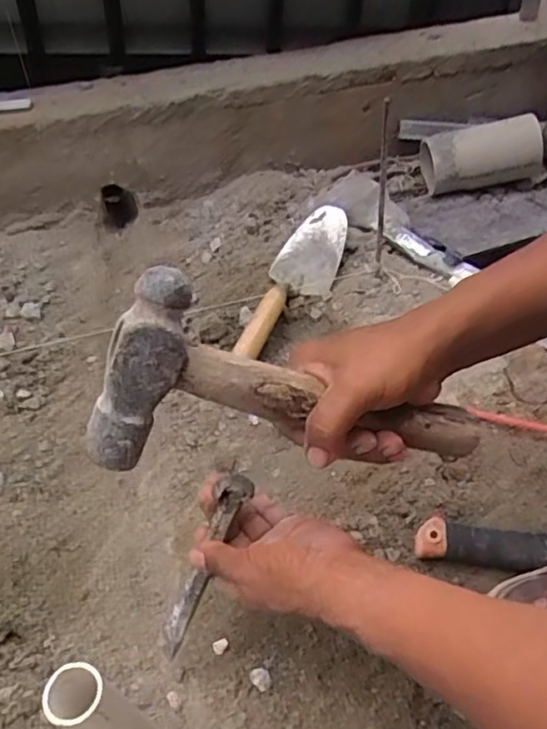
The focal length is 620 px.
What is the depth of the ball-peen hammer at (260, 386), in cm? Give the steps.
Edges: (87, 444), (479, 428)
True size across the line of sight: about 24.1 cm
Size in pixels = sqrt((479 - 87)^2 + (444 - 428)^2) = 392 px
Depth = focal length * true size / size in pixels = 620 * 24.1 / 392 = 38.1 cm
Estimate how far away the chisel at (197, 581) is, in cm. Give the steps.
Edges: (245, 475), (164, 642)
True size across the line of sight: about 14.3 cm
Size in pixels = sqrt((245 - 164)^2 + (642 - 475)^2) = 186 px
Depth = focal length * true size / size in pixels = 620 * 14.3 / 186 = 47.7 cm
